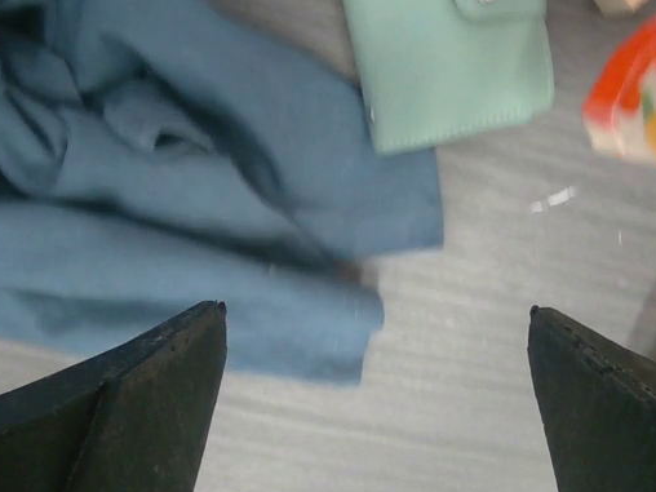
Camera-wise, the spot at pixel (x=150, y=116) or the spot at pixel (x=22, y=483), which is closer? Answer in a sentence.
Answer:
The nearer one is the spot at pixel (x=22, y=483).
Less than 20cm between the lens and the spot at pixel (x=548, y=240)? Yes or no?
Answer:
No.
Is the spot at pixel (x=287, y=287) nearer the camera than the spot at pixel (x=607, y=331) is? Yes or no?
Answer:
Yes.
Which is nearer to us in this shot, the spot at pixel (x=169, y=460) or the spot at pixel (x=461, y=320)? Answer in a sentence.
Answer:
It looks like the spot at pixel (x=169, y=460) is nearer.
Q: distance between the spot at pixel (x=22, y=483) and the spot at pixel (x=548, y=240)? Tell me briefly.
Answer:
Estimated: 24.5cm.
